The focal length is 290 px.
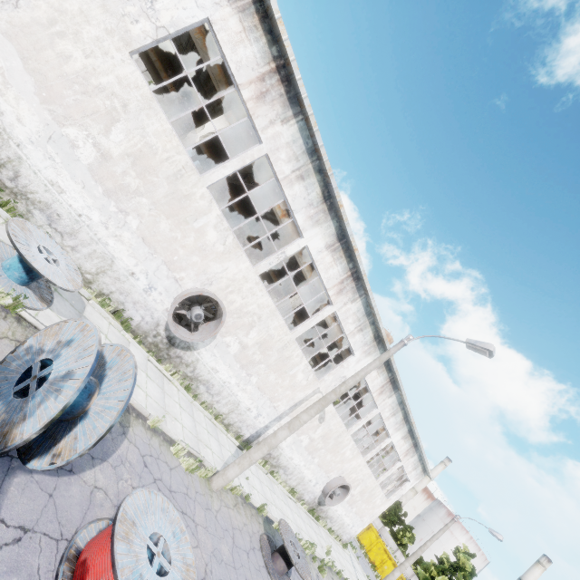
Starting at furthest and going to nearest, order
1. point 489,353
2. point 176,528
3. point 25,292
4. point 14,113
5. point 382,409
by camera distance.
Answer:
point 382,409
point 489,353
point 14,113
point 25,292
point 176,528

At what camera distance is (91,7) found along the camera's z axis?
25.3 feet

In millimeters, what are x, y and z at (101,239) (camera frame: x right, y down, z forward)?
(-6337, -1687, 9727)

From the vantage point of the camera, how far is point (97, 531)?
4930mm

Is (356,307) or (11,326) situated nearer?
(11,326)

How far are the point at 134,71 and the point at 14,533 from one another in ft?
35.4

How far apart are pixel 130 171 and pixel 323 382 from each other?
13.8 m

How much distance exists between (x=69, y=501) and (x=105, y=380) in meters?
2.07

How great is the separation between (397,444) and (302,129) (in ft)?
76.3

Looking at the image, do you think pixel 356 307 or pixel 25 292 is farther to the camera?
pixel 356 307

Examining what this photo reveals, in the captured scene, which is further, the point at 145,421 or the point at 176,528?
the point at 145,421

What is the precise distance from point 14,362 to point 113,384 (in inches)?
59.2

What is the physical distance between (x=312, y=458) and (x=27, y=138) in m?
20.7

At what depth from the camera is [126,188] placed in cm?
950

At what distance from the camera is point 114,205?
953 centimetres

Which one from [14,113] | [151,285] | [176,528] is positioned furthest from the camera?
[151,285]

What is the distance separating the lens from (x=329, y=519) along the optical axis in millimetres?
22906

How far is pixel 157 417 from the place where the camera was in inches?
339

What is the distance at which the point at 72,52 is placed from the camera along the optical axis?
7875mm

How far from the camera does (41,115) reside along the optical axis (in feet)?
26.5

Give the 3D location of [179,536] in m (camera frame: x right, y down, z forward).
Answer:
(-2.04, 4.58, 5.38)

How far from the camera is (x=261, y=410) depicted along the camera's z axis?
51.1 ft

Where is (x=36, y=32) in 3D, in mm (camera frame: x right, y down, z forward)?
(-6534, -6651, 7480)
